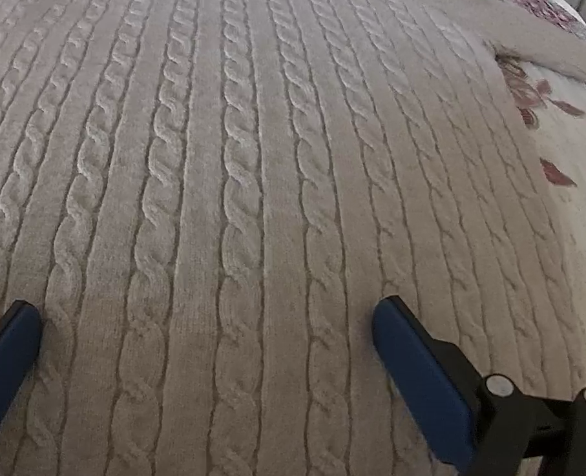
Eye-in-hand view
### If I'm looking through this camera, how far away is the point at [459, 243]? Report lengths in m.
The camera is 0.166 m from the point at [459, 243].

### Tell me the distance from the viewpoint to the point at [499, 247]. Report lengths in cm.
Roughly 17.0 cm from the viewpoint.

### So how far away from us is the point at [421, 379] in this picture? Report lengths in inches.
Depth: 4.0 in.

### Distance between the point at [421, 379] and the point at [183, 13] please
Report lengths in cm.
Just about 23.9 cm.

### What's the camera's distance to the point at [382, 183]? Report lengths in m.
About 0.174 m from the camera.

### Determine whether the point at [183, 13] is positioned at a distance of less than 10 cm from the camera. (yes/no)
no

